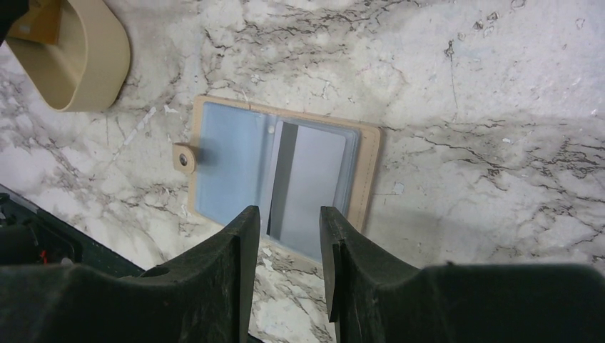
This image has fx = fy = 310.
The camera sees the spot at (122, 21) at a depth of 11.4 inches.
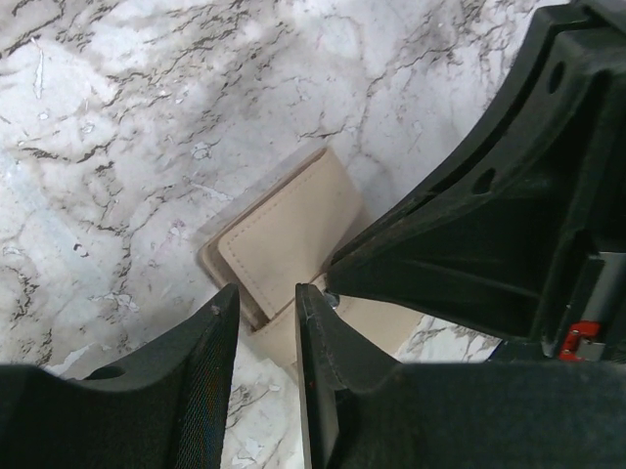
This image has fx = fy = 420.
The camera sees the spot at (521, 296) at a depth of 6.3 inches.
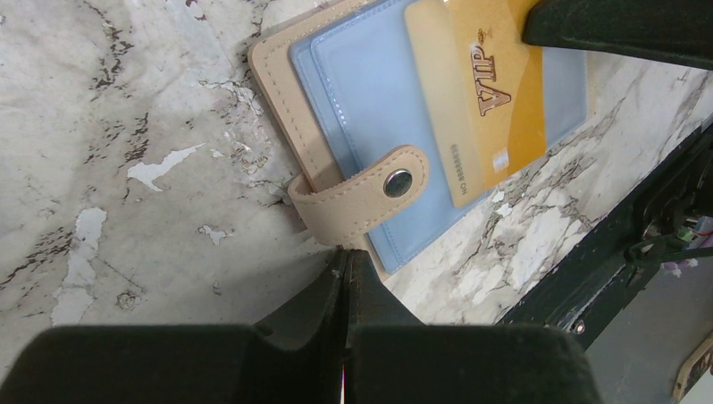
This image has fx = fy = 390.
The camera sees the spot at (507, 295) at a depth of 9.0 inches.
